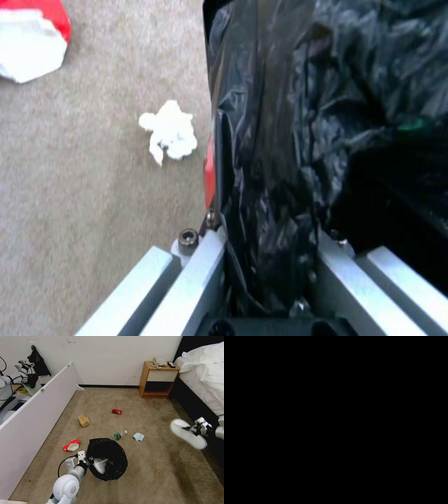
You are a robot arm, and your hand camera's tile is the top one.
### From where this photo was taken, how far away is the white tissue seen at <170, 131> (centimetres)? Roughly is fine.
Around 37 centimetres.

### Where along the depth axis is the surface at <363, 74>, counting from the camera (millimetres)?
Approximately 93 millimetres.

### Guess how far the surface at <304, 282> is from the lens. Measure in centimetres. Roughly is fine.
Depth: 11 centimetres.

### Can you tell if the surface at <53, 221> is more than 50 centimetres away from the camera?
No

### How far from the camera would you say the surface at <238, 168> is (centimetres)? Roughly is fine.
Around 11 centimetres.

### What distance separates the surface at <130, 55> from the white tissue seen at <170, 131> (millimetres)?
About 143 millimetres apart.

